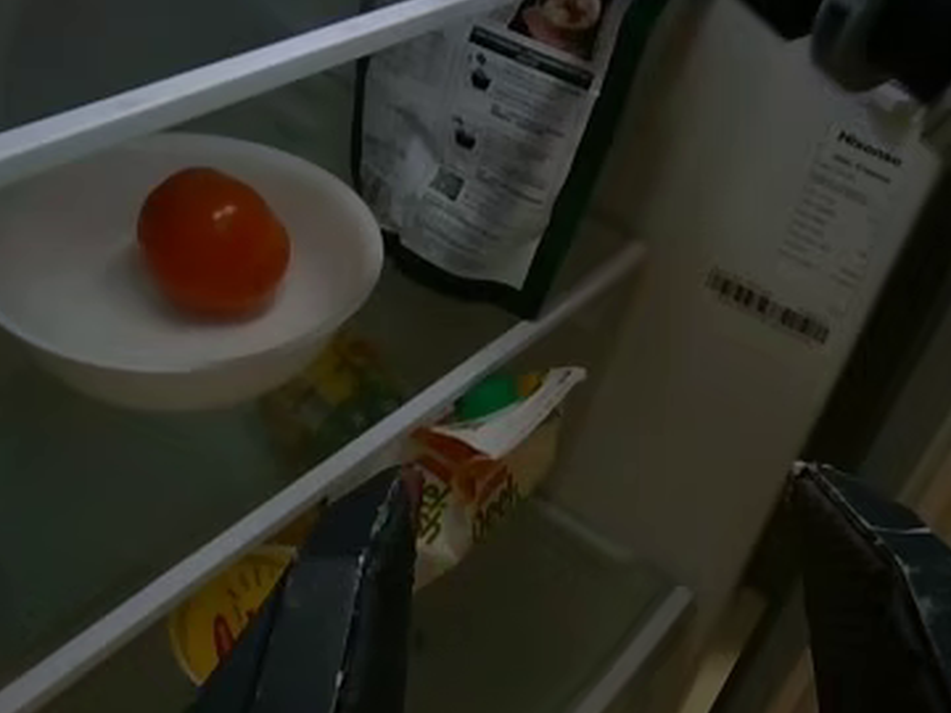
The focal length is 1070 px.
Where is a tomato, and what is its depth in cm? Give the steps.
Location: (215, 244)
Edges: (156, 189), (266, 299)
Span in pixels = √((266 − 156)² + (299 − 189)²) = 156 px
Real span ≈ 6.3 cm
Depth = focal length × real span / span in pixels = 1070 × 6.3 / 156 = 43.2 cm
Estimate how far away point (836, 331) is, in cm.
55.3
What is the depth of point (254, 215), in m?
0.442
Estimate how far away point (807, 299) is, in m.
0.554
